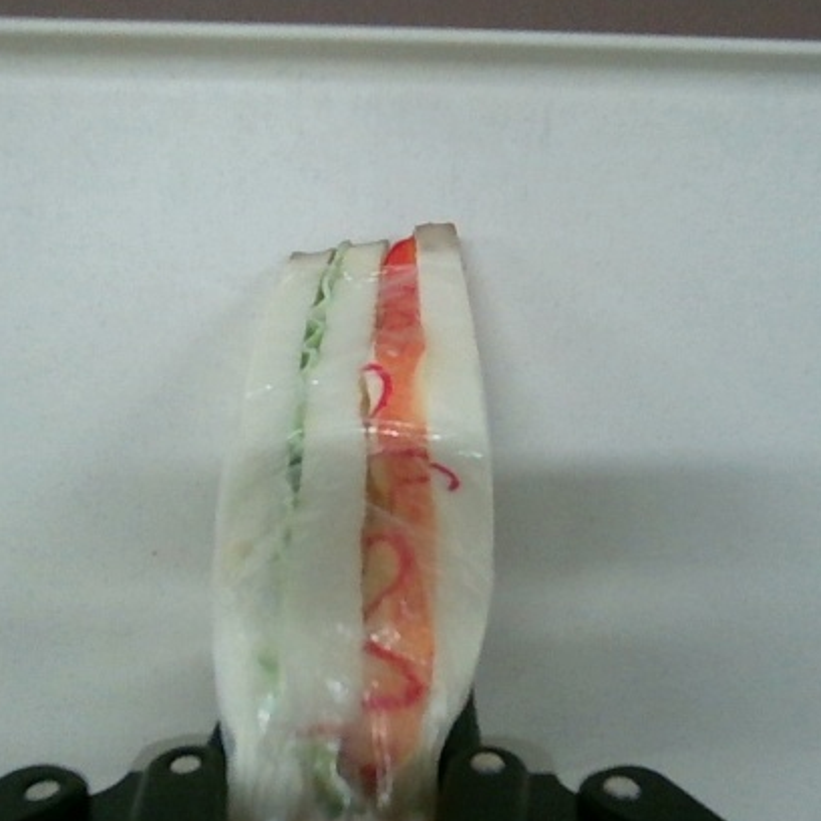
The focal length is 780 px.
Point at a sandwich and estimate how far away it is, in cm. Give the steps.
Pixel: (355, 542)
Endpoints: (212, 573), (491, 573)
Size in pixels = 491 − 212 = 279 px
Physical size ≈ 4.7 cm
Depth = focal length × physical size ÷ size in pixels = 780 × 4.7 ÷ 279 = 13.1 cm
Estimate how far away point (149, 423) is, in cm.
21.4
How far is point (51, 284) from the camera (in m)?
0.207
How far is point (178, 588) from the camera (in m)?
0.220
